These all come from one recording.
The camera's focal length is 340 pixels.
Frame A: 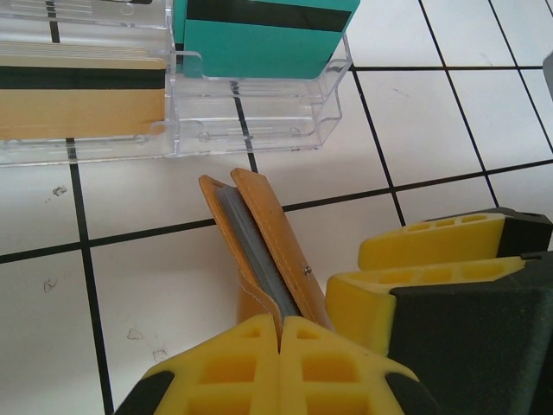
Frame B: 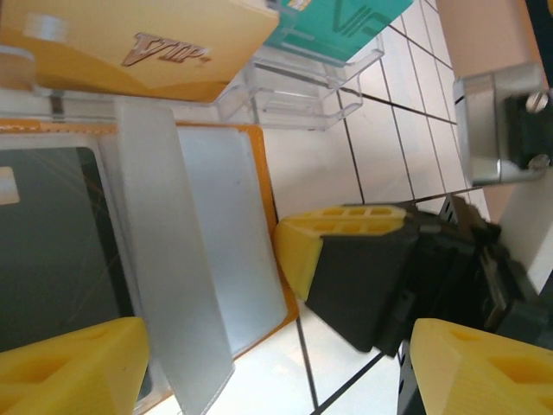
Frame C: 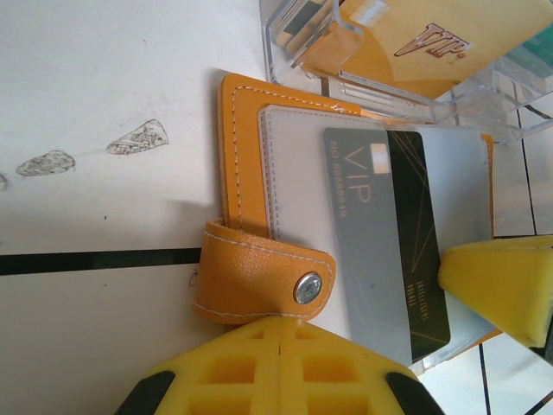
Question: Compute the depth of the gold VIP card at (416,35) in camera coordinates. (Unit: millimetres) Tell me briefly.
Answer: Roughly 115 mm.

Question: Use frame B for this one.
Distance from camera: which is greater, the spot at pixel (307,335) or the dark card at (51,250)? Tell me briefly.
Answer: The farther one is the spot at pixel (307,335).

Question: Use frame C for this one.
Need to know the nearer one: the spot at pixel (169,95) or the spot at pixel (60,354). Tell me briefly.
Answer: It looks like the spot at pixel (60,354) is nearer.

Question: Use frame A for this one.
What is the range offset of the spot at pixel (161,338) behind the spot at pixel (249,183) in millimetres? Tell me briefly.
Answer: That's about 32 mm.

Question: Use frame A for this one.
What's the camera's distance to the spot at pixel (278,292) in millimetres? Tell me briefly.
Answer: About 129 mm.

